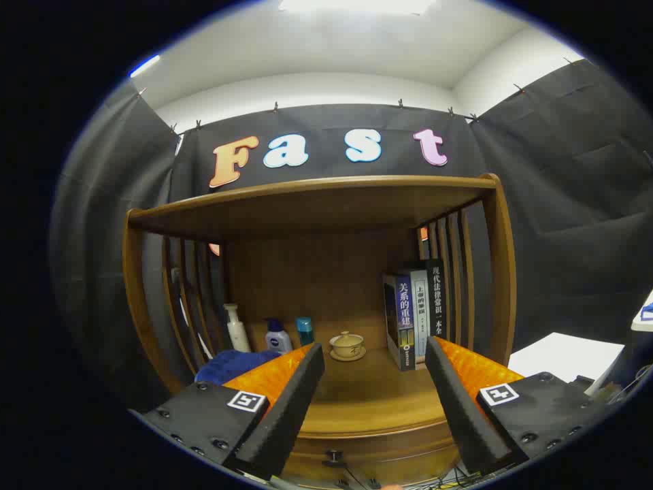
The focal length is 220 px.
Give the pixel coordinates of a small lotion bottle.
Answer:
(277,336)

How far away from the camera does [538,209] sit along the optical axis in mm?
716

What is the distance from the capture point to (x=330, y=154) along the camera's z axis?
1.038 m

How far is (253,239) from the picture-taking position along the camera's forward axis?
0.556 meters

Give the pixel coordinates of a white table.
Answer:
[569,358]

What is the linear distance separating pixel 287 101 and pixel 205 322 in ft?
4.683

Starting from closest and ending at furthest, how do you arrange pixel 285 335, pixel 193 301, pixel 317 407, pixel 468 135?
1. pixel 317 407
2. pixel 193 301
3. pixel 285 335
4. pixel 468 135

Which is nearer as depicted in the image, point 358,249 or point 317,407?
point 317,407

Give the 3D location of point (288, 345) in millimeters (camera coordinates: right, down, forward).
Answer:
(-105, 280, 497)

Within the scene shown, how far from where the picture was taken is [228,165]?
1045 millimetres

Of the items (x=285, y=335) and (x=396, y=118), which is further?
(x=396, y=118)

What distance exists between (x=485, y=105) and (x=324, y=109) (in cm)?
114.3

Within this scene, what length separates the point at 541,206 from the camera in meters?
0.698

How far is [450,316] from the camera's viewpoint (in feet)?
1.226

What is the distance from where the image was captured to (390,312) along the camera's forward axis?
1.535 feet

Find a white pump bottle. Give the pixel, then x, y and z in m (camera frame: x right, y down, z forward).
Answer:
[236, 328], at (-0.238, 0.232, 0.495)

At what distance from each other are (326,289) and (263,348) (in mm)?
282

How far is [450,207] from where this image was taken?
331 mm

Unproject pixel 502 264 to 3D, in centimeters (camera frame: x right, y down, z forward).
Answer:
(21.5, 2.6, 21.2)

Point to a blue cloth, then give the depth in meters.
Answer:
[232,365], 0.379 meters

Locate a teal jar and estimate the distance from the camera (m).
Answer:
[305, 329], 0.481 m

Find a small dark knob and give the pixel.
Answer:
(335,455)

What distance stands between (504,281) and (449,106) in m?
1.659
